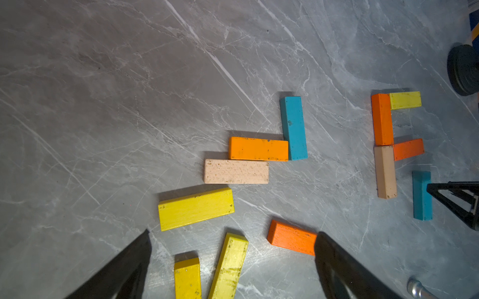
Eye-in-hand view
Getting the TCP in line with the yellow wooden plank @ (405,100) takes 0.340m right and 0.016m up.
The left/right displacement of the slanted orange plank @ (292,241) relative to the tool tip is 0.082m right.
In the gripper's forward direction, the gap from the tips to the yellow wooden plank @ (405,100) measures 0.273m.
Measured sideways from the fingers, the position of the tan plank @ (236,171) is 0.002m right.
